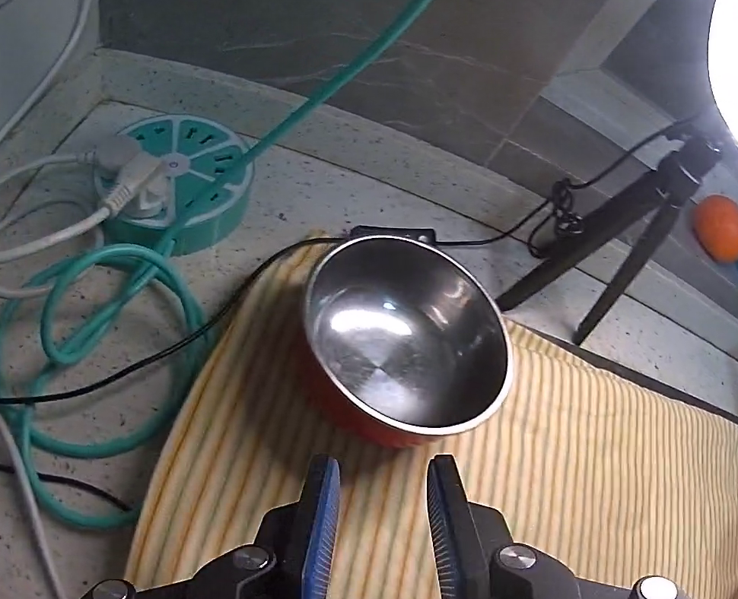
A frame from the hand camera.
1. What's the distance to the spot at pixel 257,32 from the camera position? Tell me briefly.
I'd estimate 31.0 cm.
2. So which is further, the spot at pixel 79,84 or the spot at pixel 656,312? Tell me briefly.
The spot at pixel 656,312 is the more distant one.
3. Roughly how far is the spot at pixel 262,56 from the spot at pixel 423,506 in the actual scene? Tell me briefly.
It comes to 33.7 cm.
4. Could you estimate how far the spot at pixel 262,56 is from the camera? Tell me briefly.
The spot at pixel 262,56 sits about 32.8 cm away.
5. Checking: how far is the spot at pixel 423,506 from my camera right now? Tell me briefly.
It's 23.0 cm away.
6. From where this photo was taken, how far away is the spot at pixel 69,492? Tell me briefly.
Depth: 19.9 cm.
